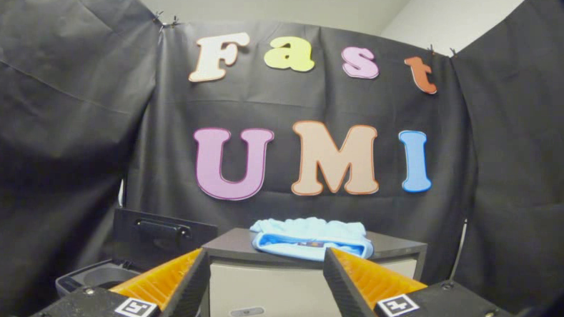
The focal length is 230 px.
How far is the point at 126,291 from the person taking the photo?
73mm

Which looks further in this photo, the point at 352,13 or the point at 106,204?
the point at 352,13

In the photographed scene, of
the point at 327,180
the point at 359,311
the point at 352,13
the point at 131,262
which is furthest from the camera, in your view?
the point at 352,13

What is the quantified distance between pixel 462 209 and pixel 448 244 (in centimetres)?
19.8

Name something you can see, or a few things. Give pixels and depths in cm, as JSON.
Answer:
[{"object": "cabinet", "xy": [281, 316], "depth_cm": 27.7}]

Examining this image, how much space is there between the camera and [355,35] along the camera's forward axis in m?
1.04

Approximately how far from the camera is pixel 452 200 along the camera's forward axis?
2.708 ft

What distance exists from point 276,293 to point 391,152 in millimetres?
773

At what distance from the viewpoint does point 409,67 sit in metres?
1.00

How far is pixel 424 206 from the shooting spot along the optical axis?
32.11 inches

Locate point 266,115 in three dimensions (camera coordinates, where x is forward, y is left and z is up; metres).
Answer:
(0.880, 0.057, 0.189)

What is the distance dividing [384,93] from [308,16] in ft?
5.16

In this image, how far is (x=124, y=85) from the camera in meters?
0.74

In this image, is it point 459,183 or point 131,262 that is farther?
point 459,183

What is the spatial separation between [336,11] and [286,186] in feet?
6.86

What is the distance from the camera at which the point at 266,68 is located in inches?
36.90

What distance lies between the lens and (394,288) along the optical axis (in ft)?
0.29

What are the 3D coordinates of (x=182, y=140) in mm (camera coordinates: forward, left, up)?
(846, 383, 80)
